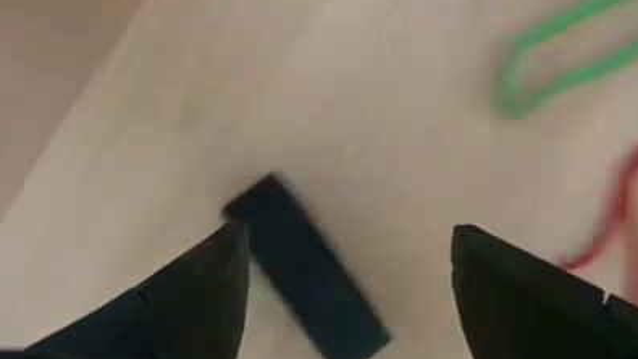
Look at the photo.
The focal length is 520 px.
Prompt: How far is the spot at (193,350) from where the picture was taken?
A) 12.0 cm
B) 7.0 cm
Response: B) 7.0 cm

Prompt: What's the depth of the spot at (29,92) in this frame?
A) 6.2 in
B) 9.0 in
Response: A) 6.2 in

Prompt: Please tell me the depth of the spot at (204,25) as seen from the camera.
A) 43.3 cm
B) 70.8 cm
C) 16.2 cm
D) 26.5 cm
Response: C) 16.2 cm

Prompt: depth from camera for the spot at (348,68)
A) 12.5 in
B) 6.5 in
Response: B) 6.5 in

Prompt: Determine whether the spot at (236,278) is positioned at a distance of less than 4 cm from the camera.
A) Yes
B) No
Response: B) No

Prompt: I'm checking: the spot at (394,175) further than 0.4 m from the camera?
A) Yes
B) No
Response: B) No

